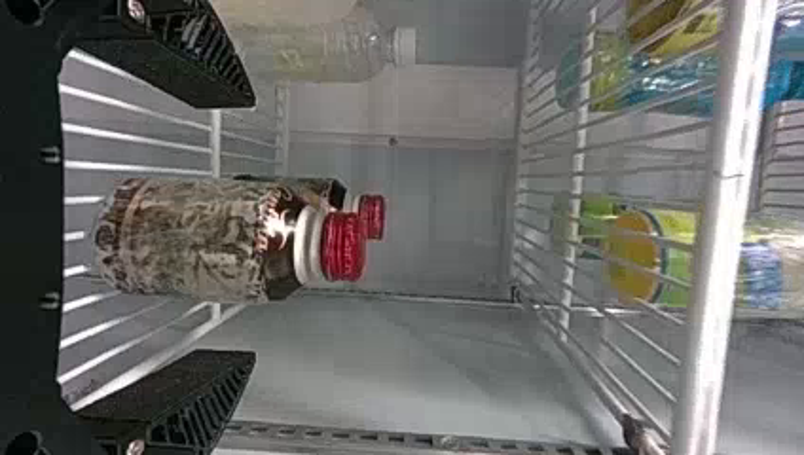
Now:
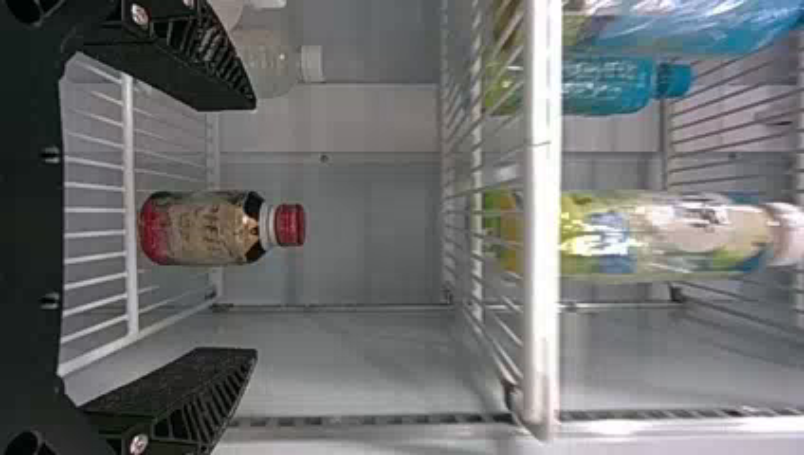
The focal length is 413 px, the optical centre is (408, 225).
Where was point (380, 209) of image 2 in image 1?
[447, 198]
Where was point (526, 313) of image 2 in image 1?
[689, 362]
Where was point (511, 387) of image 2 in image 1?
[635, 425]
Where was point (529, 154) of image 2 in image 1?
[716, 186]
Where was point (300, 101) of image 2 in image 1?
[372, 80]
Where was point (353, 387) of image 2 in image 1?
[448, 398]
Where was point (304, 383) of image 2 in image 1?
[395, 389]
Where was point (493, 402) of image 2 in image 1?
[603, 431]
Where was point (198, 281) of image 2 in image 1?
hidden
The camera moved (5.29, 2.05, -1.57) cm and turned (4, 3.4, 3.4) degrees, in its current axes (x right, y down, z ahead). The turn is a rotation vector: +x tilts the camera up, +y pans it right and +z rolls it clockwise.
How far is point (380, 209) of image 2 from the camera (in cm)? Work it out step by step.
In image 1: (447, 198)
Lens distortion: small
Corrected for the turn = (447, 198) rotated by (-4, -3.4, -3.4) degrees = (422, 225)
Parallax in x = 422 − 380 = 42 px
Pixels from centre = 422 − 408 = 14 px
Depth = (focal length × move right − pixels from centre × move ahead) / parallax = (413 × 5.29 − 14 × (-1.57)) / 42 = (2184.77 − (-21.98)) / 42 = 2206.75 / 42 = 52.5 cm
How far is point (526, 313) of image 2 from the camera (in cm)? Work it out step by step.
In image 1: (689, 362)
Lens distortion: small
Corrected for the turn = (689, 362) rotated by (-4, -3.4, -3.4) degrees = (669, 373)
Parallax in x = 669 − 526 = 143 px
Pixels from centre = 669 − 408 = 261 px
Depth = (focal length × move right − pixels from centre × move ahead) / parallax = (413 × 5.29 − 261 × (-1.57)) / 143 = (2184.77 − (-409.77)) / 143 = 2594.54 / 143 = 18.1 cm
